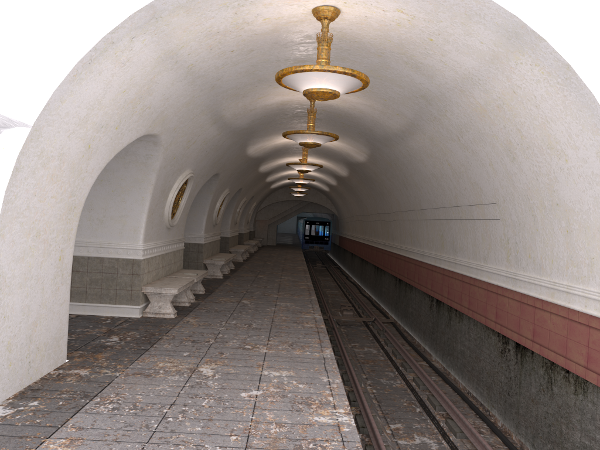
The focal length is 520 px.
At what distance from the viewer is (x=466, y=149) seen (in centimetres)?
763

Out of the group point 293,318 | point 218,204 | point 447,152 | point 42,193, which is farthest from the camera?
point 218,204

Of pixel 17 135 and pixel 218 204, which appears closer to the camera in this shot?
pixel 17 135

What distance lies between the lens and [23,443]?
385 cm

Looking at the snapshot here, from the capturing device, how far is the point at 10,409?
447 cm

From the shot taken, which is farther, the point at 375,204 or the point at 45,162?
the point at 375,204

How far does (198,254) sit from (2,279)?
1018 cm

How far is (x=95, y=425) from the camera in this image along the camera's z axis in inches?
167

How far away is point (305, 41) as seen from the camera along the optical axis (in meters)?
6.49

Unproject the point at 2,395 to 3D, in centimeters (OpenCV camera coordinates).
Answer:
(-265, 152, 464)

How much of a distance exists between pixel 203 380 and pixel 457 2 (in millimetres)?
4490

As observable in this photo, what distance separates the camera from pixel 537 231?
21.0ft

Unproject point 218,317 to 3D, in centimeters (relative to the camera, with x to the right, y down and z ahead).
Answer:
(-141, 161, 903)

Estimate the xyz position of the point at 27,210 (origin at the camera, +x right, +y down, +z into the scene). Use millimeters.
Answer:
(-2497, -137, 4767)

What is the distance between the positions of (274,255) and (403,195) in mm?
13462

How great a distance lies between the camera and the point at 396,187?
43.8 ft

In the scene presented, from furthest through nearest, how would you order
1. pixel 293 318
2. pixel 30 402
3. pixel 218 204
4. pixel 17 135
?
1. pixel 218 204
2. pixel 293 318
3. pixel 17 135
4. pixel 30 402

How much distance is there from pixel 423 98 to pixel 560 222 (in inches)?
104

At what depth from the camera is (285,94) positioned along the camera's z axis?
905 cm

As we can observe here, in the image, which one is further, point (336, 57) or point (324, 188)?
point (324, 188)

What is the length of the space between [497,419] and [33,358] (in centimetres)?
620

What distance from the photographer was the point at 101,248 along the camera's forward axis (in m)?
8.67

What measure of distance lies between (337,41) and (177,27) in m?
2.21
